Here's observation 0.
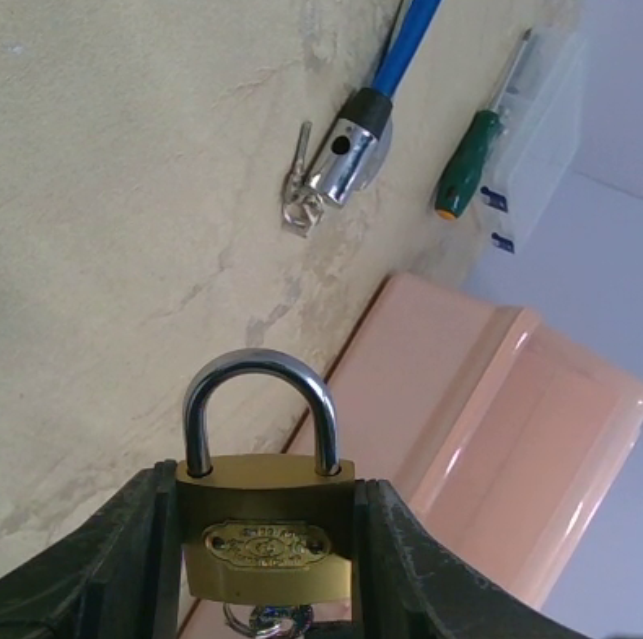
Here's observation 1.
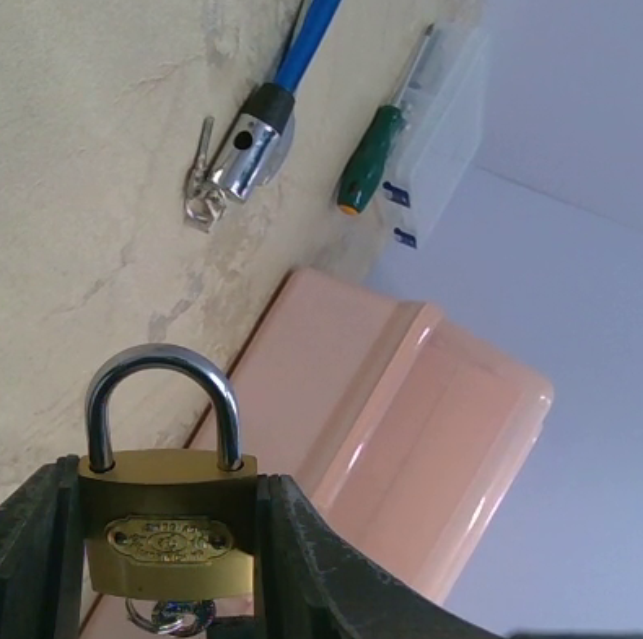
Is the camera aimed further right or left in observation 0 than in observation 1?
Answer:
left
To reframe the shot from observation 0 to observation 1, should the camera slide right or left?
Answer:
right
